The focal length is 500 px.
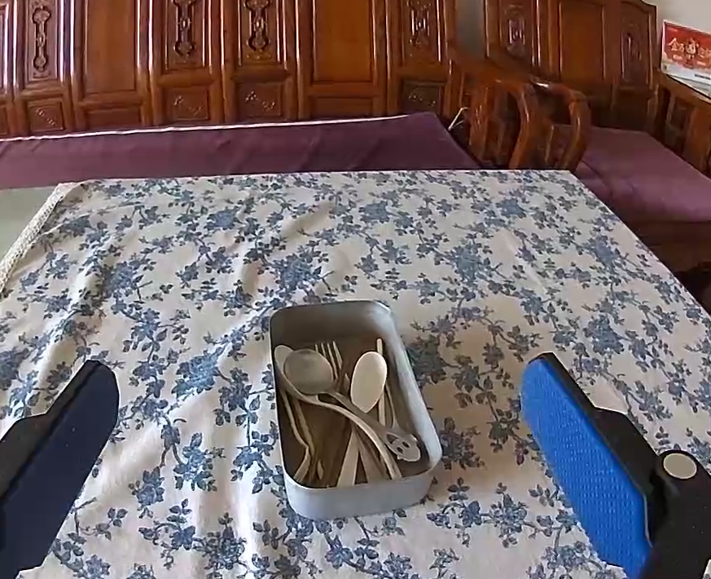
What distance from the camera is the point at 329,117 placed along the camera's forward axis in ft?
4.70

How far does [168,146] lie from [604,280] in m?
1.09

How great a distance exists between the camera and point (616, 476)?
7.9 centimetres

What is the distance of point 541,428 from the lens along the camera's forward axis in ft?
0.37

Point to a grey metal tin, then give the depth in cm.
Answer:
[363, 491], 35.4 cm

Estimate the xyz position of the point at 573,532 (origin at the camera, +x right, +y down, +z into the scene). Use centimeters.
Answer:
(18.8, 21.3, 36.6)

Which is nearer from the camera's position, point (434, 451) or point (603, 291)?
point (434, 451)

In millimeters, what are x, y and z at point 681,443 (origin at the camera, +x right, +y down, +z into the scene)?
(340, 172, 428)

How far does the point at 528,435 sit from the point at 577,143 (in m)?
0.77

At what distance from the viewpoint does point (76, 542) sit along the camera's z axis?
1.068 feet

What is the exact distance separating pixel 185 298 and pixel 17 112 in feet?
4.12

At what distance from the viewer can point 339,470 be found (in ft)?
1.35

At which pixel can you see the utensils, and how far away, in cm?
[345, 413], 44.1 cm

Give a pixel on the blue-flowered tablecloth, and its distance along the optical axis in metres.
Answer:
[191, 285], 0.605 metres

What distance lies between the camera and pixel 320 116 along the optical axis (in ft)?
4.68

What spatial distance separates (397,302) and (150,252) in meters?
0.34

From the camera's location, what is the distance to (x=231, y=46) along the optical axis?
1.31m

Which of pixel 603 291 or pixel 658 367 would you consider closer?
pixel 658 367

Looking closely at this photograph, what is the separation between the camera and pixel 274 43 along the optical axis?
1.32 m

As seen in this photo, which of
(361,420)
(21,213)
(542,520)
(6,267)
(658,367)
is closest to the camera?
(542,520)
